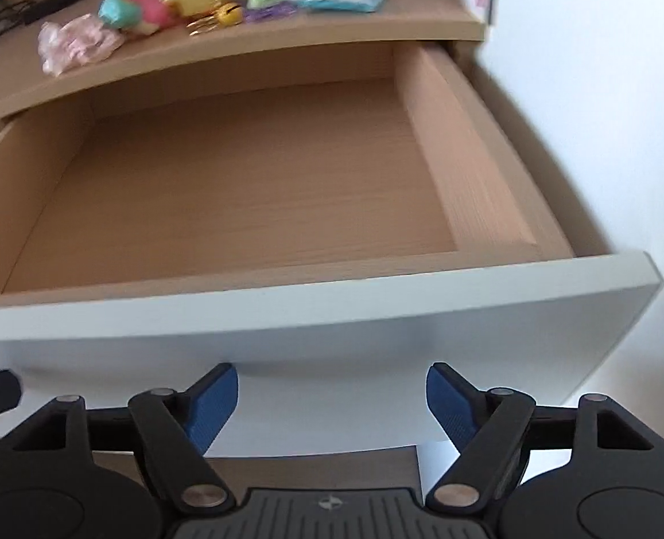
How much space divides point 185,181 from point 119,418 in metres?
0.32

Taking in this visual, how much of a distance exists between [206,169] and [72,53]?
170 mm

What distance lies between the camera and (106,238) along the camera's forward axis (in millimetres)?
330

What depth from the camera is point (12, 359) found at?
130 millimetres

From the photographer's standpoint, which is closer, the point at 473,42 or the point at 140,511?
the point at 140,511

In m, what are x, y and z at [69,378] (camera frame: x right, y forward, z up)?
(-0.101, 0.138, -0.042)

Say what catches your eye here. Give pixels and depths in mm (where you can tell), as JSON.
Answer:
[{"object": "teal ball", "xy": [114, 11], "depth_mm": 281}, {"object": "wooden drawer", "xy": [473, 151]}, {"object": "white wall", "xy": [639, 82], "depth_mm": 135}, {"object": "pink bag", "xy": [75, 42], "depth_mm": 275}]

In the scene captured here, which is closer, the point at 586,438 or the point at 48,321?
the point at 586,438

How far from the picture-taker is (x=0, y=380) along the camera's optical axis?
5.08 inches

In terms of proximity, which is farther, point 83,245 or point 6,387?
point 83,245

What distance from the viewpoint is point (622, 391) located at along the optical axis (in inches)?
6.47

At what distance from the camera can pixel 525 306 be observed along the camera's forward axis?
0.12 metres

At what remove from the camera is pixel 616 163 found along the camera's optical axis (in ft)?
0.54

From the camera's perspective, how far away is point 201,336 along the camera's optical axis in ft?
0.40

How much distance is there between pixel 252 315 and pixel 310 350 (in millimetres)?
20

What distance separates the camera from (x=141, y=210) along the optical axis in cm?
34.8

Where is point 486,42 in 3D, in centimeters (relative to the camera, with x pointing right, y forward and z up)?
(12.3, 29.1, 18.2)

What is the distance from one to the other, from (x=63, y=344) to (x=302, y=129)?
0.33 meters
